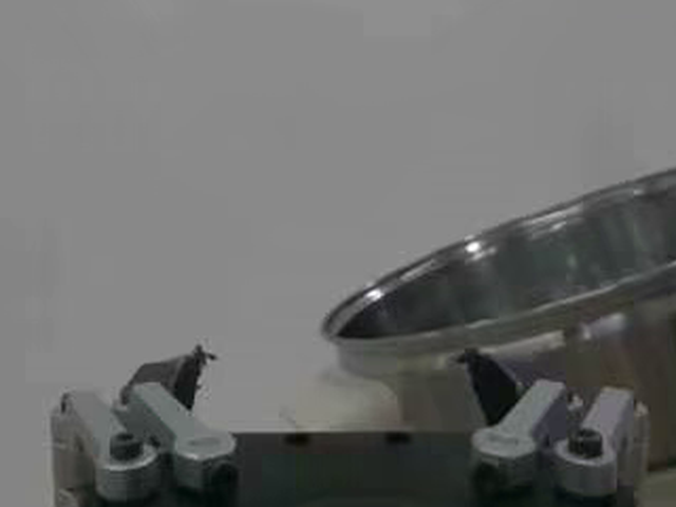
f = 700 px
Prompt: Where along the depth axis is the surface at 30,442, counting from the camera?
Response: approximately 68.0 centimetres

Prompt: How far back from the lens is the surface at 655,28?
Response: approximately 84.8 centimetres

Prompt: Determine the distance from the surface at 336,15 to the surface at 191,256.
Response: approximately 30.0 centimetres

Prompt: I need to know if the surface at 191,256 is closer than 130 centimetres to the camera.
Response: yes

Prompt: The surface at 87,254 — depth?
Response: approximately 68.0 centimetres

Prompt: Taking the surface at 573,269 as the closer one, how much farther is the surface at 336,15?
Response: approximately 24.3 centimetres

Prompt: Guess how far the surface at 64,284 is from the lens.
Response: approximately 67.7 centimetres

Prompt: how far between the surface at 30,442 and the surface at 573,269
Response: approximately 53.2 centimetres

